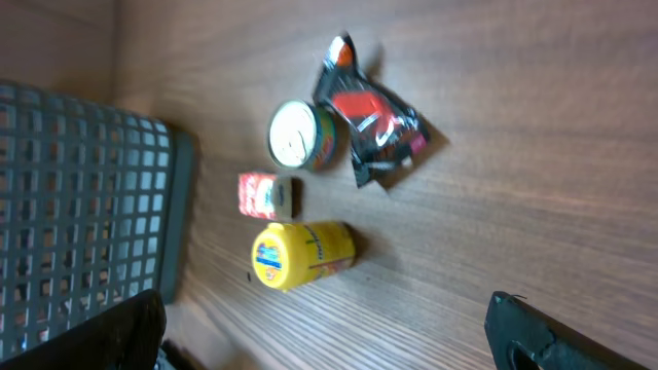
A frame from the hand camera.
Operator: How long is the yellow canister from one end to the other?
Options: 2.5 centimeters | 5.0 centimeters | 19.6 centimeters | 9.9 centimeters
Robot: 9.9 centimeters
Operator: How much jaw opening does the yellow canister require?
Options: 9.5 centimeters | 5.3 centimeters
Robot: 5.3 centimeters
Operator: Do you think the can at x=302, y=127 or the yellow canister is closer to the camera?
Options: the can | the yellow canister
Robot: the yellow canister
